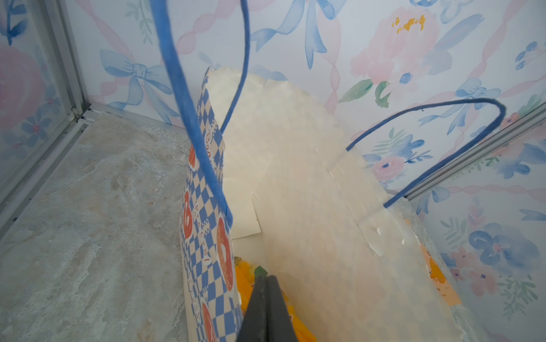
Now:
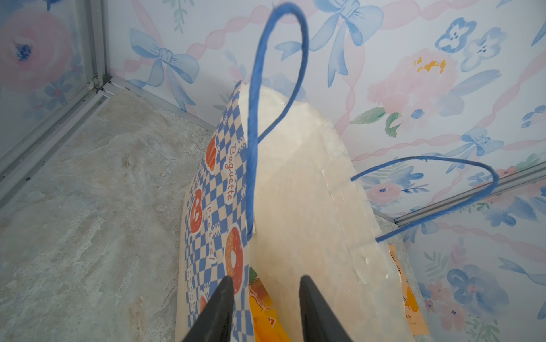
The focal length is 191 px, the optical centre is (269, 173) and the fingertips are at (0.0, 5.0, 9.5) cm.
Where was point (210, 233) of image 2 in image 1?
[201, 233]
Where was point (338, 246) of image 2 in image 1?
[346, 223]
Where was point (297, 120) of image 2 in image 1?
[280, 102]
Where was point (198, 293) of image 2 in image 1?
[200, 301]
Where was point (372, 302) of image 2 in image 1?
[392, 274]
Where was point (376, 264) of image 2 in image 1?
[389, 232]
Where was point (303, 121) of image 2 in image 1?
[286, 102]
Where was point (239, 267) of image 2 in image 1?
[228, 259]
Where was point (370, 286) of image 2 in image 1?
[387, 258]
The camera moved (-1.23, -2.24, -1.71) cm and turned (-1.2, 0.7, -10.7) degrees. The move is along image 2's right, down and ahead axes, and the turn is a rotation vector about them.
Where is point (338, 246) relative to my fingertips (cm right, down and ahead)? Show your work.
In image 1: (346, 223)
Lens distortion: small, but non-square pixels can throw off triangulation
Depth ≈ 25.9 cm
Right of the camera ≈ 9.4 cm
Down from the camera ≈ 9.2 cm
Offset = (right, down, depth) − fingertips = (9.4, 9.2, 25.9) − (0.0, 5.0, 9.5) = (9.4, 4.2, 16.4) cm
If I closed now, would that point be between the fingertips? no
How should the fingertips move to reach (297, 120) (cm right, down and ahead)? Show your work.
In image 1: (280, 102)
Lens distortion: small
Corrected for the turn = (280, 102) rotated by (1.2, -0.7, 10.7) degrees = (291, 101)
Parallax in y = 101 − 120 = -19 px
Pixels from centre = 101 − 173 = -72 px
Depth = (focal length × move down − pixels from centre × move ahead) ÷ parallax = (191 × (-2.24) − (-72) × (-1.71)) ÷ (-19) = (-427.84 − 123.12) ÷ (-19) = -550.96 ÷ (-19) = 29.0 cm
Right of the camera ≈ 4.2 cm
Down from the camera ≈ -7.5 cm
Offset = (right, down, depth) − fingertips = (4.2, -7.5, 29.0) − (0.0, 5.0, 9.5) = (4.2, -12.5, 19.5) cm
If I closed now, would that point be between the fingertips? no
